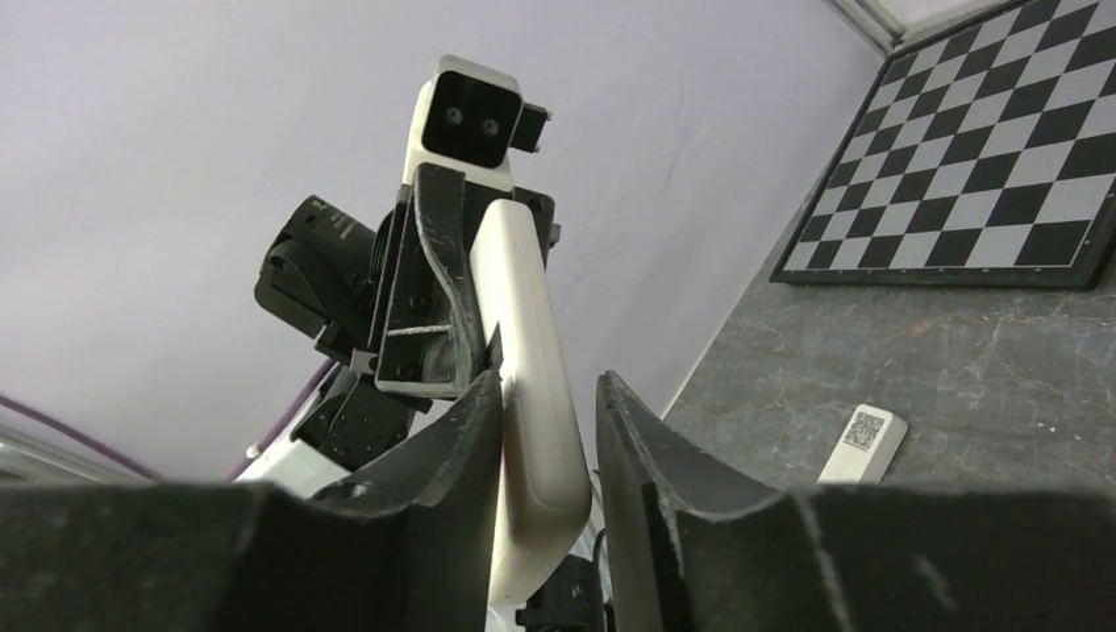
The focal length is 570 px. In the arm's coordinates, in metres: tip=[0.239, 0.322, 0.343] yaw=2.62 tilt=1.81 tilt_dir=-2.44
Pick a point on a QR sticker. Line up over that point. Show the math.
QR sticker: at (866, 427)
Going straight down, the gripper lands at: (549, 381)
Error right in the picture ~ -0.015 m (measured parallel to the ground, though from here the point appears right of the landing spot)
Error up in the picture ~ 0.224 m (measured parallel to the ground, though from here the point appears below the landing spot)
Picture right, in the arm's axes = (cos(yaw), sin(yaw)) = (cos(2.62), sin(2.62)) = (-0.867, 0.498)
Picture up, in the arm's axes = (-sin(yaw), cos(yaw)) = (-0.498, -0.867)
Move = error right * picture right + error up * picture up = -0.015 * (-0.867, 0.498) + 0.224 * (-0.498, -0.867) = (-0.099, -0.202) m
Goal = tip + move = (0.239, 0.322) + (-0.099, -0.202) = (0.140, 0.120) m
Distance to move = sqrt((-0.099)**2 + (-0.202)**2) = 0.225 m
Lined up already (within 0.02 m)? 0.225 >= 0.02, so no
